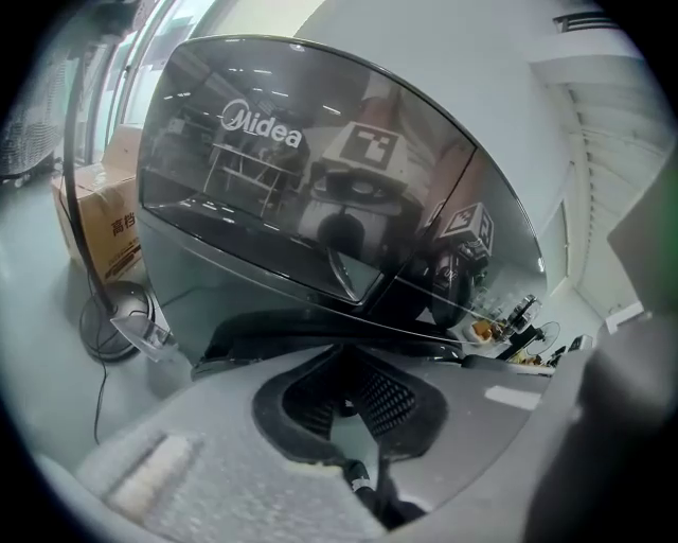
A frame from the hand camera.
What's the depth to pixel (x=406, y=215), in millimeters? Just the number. 78
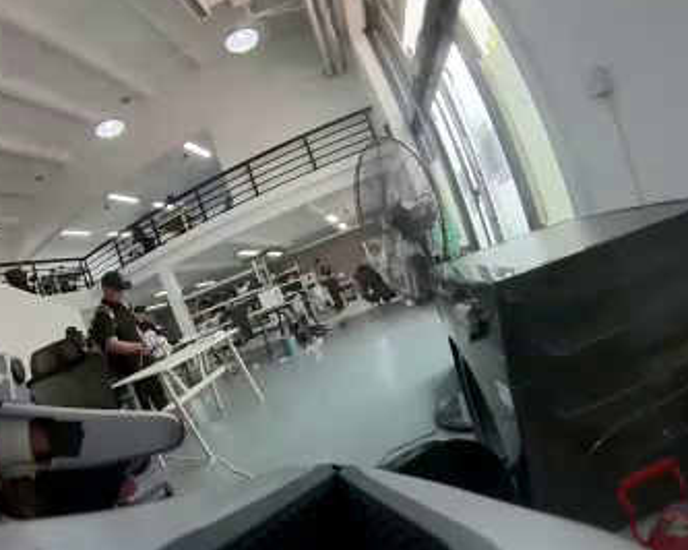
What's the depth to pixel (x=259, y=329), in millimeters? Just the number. 4545
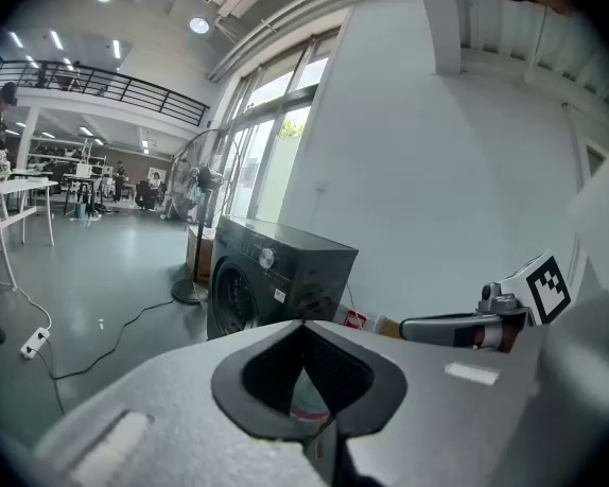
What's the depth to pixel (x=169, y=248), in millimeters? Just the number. 1958
